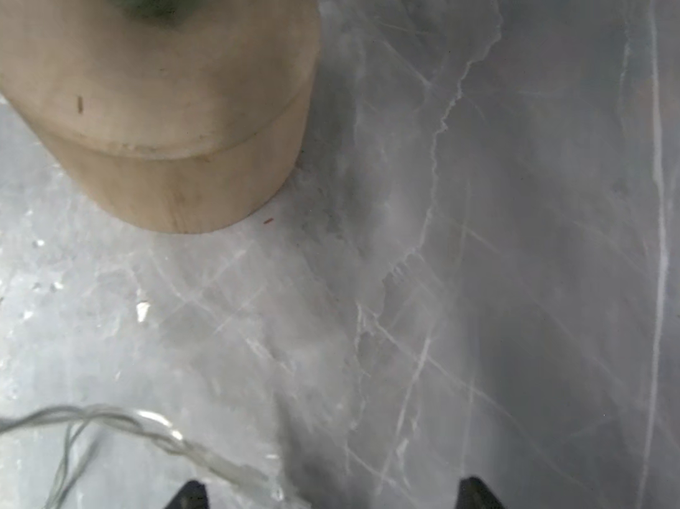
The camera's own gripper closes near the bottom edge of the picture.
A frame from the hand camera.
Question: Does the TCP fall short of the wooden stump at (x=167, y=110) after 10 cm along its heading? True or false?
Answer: false

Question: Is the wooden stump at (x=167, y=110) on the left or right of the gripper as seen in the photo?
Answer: left

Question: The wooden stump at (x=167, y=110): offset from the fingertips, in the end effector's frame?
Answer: left by 4.2 cm / up by 7.2 cm / forward by 5.4 cm

